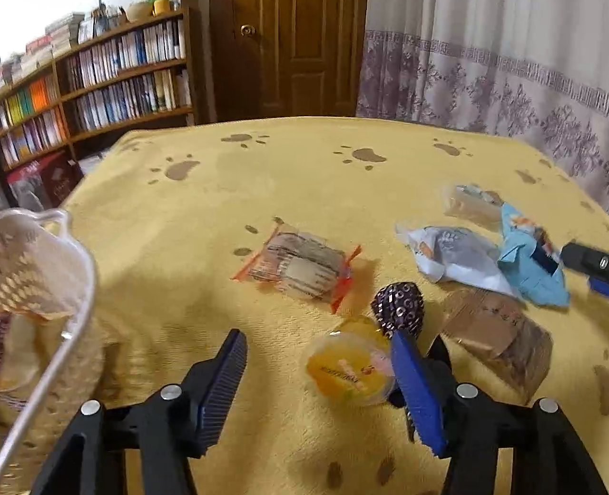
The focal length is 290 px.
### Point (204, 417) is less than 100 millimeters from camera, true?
Yes

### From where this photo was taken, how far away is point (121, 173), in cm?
About 29.5 centimeters

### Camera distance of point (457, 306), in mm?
About 168 millimeters

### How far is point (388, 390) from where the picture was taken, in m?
About 0.127 meters

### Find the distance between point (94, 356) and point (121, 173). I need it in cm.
About 26.1 centimeters

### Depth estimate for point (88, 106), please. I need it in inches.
About 45.6 inches

